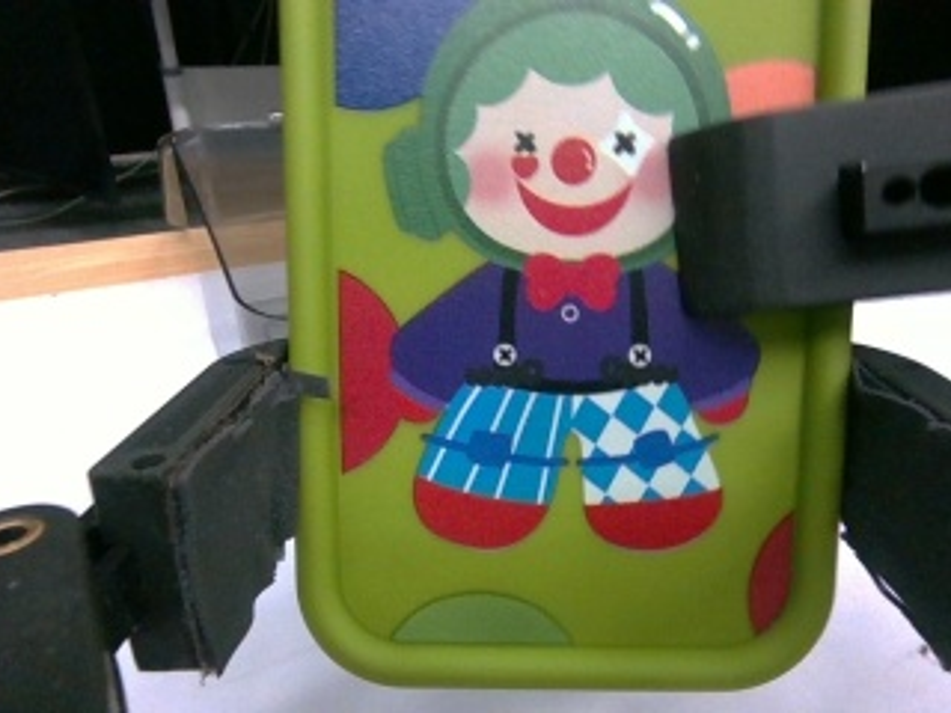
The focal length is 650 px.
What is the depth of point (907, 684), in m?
0.22
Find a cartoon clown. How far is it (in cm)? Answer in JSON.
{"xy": [575, 381], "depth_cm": 9.2}
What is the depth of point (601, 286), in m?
0.09
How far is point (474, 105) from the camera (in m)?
0.09
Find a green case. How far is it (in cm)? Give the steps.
Pixel: (572, 444)
Opposite edges: (292, 344), (848, 344)
Size in pixels = 848 − 292 = 556 px
Actual size ≈ 7.7 cm
Distance = focal length × actual size / size in pixels = 650 × 7.7 / 556 = 9.0 cm
